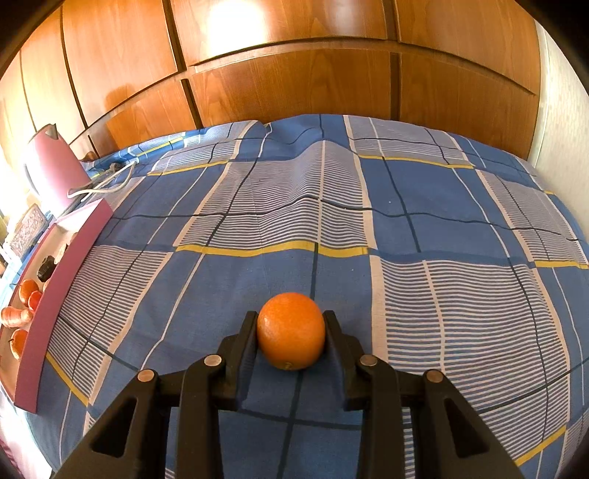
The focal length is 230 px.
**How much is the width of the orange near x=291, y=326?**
3.2 cm

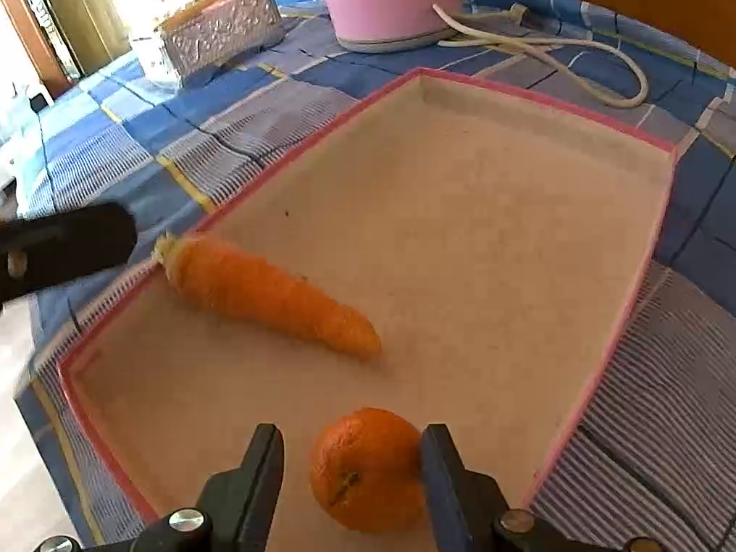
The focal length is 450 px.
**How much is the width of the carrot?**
2.5 cm

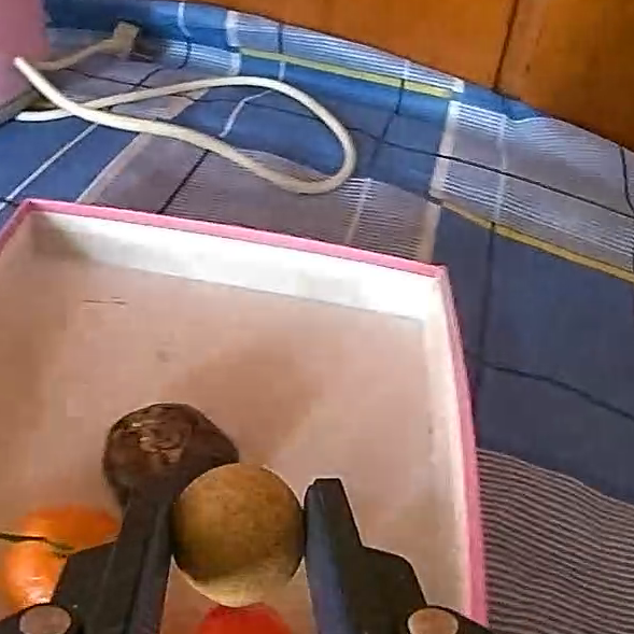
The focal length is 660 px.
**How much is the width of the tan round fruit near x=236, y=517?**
2.5 cm

